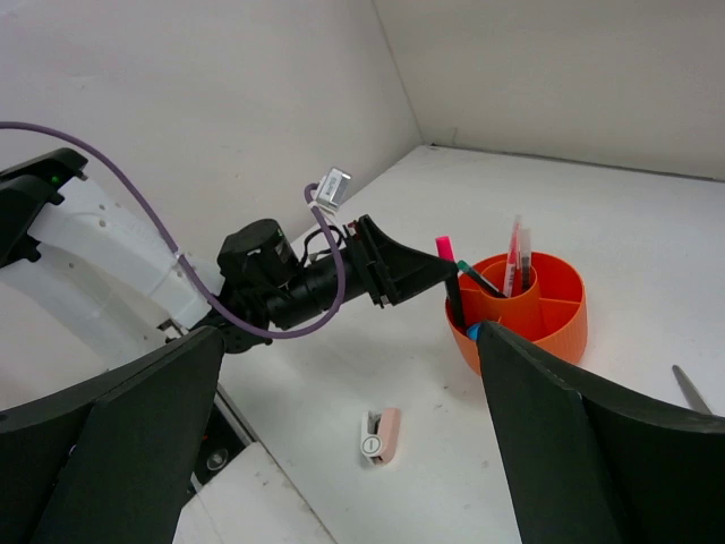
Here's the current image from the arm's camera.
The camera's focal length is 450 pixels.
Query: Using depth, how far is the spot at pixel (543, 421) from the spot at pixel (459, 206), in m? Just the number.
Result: 0.767
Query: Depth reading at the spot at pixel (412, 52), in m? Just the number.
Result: 0.968
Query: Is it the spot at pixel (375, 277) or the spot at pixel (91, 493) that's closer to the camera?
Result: spot at pixel (91, 493)
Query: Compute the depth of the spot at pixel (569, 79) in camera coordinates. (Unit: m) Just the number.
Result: 0.734
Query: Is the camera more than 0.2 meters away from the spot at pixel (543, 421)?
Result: no
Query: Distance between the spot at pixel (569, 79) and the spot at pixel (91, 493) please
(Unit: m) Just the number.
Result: 0.843
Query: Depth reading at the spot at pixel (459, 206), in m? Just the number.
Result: 0.833
